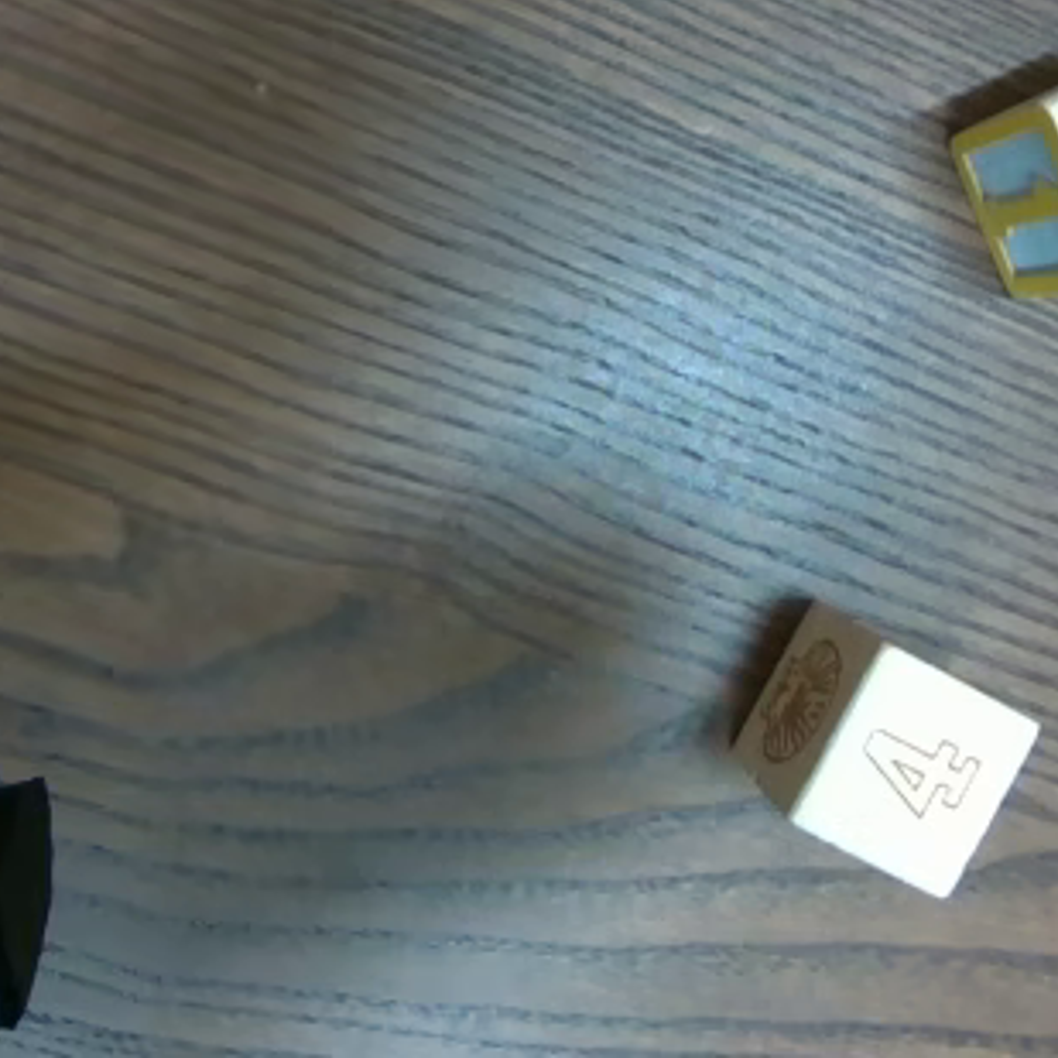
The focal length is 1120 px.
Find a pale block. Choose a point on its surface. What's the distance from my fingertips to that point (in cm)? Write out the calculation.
Where the fingertips would meet: at (545, 840), depth ≈ 9.5 cm
Pale block: at (881, 751), depth ≈ 16.3 cm
Ahead = object depth − fingertip depth = 16.3 − 9.5 = 6.8 cm
Right of the fingertips ≈ 4.9 cm
Down from the fingertips ≈ 1.1 cm
Distance = √(ahead² + right² + down²) = √(6.8² + 4.9² + 1.1²) = 8.5 cm
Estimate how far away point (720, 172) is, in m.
0.184
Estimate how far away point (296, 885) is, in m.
0.182
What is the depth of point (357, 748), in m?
0.182
